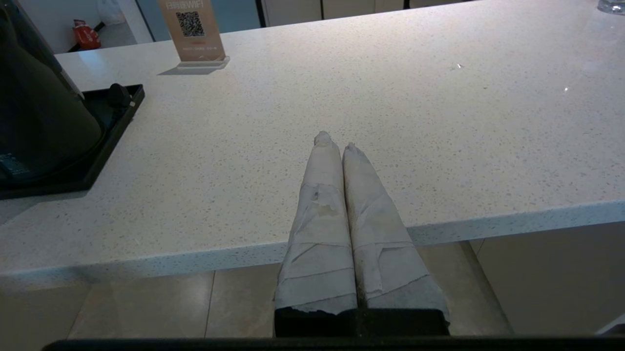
Query: Does point (x=101, y=249) or point (x=148, y=330) sit farther from the camera? Use a full sentence.
Result: Of the pair point (x=101, y=249) and point (x=148, y=330), the one farther out is point (x=148, y=330).
Query: Tell me if point (x=358, y=100) is beyond 30 centimeters from the camera. (yes/no)
Result: yes
Query: Checking: how far is point (x=52, y=26) from my camera right now? Use a full sentence.
Result: Relative to the camera, point (x=52, y=26) sits at a depth of 286.2 centimeters.
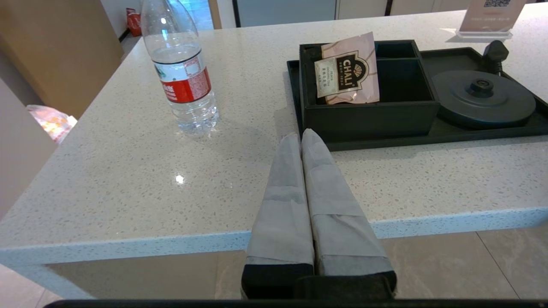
Query: Does point (x=288, y=68) or point (x=198, y=77) sit farther from the camera? Use a full sentence.
Result: Of the pair point (x=288, y=68) and point (x=198, y=77), the one farther out is point (x=288, y=68).
Query: Tell me if point (x=531, y=186) is beyond 64 centimeters from the camera. (yes/no)
Result: no
Query: Checking: how far is point (x=191, y=158) from my camera right now? Use a full sentence.
Result: Relative to the camera, point (x=191, y=158) sits at a depth of 38.1 centimeters.
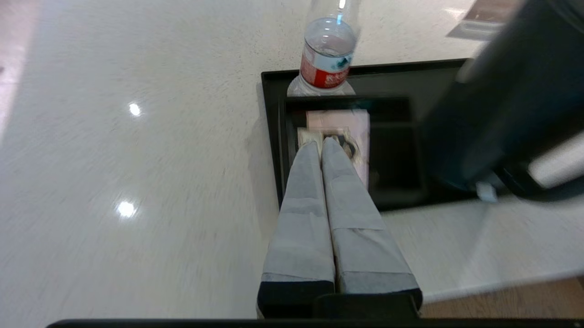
Query: Does point (x=224, y=302) or point (x=562, y=131) sit farther from the camera? Use a full sentence.
Result: Of the pair point (x=224, y=302) and point (x=562, y=131), the one farther out is point (x=224, y=302).
Query: Tell me if point (x=431, y=173) is beyond 17 centimeters from the camera. (yes/no)
Result: yes
Query: Checking: how far is point (x=460, y=299) from my camera right now? Use a full sentence.
Result: Relative to the camera, point (x=460, y=299) sits at a depth of 35.8 centimeters.
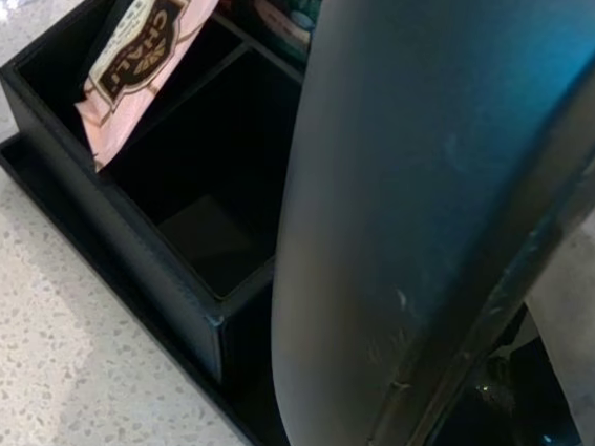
Query: Does point (x=30, y=16) or point (x=214, y=0) sit farther from the camera? Use a full sentence.
Result: Of the pair point (x=30, y=16) and point (x=214, y=0), the one farther out is point (x=30, y=16).
Query: Tell me if point (x=149, y=110) is beyond 50 centimeters from the camera. (yes/no)
Result: no
Query: Checking: how far is point (x=57, y=342) from my camera right now? Use a full sentence.
Result: Relative to the camera, point (x=57, y=342) sits at a depth of 27.1 centimeters.
